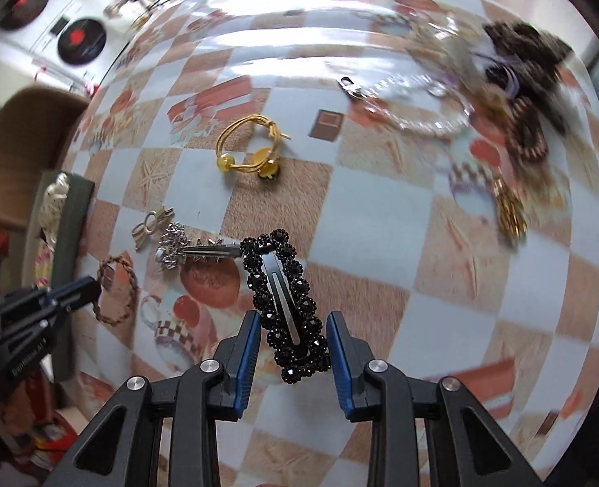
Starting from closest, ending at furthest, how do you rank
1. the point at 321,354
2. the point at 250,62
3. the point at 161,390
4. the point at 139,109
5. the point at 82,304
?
1. the point at 161,390
2. the point at 321,354
3. the point at 82,304
4. the point at 250,62
5. the point at 139,109

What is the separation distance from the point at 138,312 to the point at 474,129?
31.0 cm

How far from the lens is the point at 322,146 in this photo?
16.1cm

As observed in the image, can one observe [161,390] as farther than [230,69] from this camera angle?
No

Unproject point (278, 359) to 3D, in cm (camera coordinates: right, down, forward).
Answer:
(-1.0, 5.8, 11.6)

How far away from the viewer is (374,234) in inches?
5.75

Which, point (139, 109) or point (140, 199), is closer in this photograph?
point (140, 199)

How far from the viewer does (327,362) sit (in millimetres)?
118

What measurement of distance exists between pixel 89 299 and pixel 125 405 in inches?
6.12

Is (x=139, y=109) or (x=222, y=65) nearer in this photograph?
(x=222, y=65)

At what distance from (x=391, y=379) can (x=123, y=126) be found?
1.146ft

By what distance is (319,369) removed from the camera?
0.118 meters

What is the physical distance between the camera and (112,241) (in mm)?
204

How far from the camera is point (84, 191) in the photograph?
0.708 ft

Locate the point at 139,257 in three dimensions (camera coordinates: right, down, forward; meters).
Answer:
(-0.142, 0.011, 0.190)

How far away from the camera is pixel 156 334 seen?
0.575ft

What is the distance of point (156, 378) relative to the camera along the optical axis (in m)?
0.171

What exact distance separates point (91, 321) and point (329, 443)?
0.896 ft

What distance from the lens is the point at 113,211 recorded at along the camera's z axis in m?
0.209

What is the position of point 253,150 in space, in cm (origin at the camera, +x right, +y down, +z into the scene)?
(-3.3, -6.9, 17.4)

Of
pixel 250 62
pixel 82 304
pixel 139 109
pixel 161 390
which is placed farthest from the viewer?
pixel 139 109

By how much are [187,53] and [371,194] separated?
10.99 inches

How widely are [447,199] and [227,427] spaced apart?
22.6 cm
